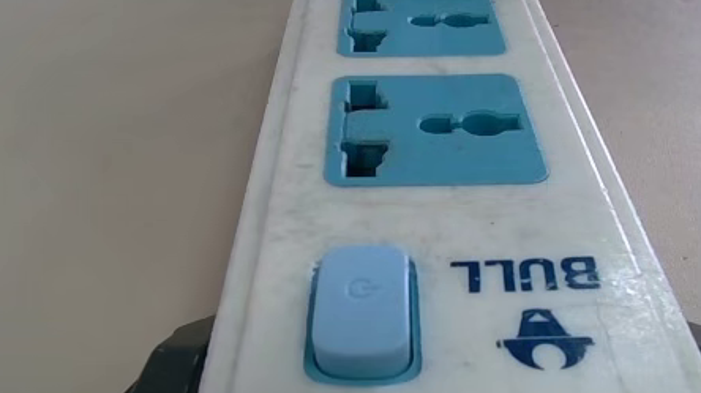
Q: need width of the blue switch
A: 1.1 centimeters
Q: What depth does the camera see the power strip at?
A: 6.7 centimeters
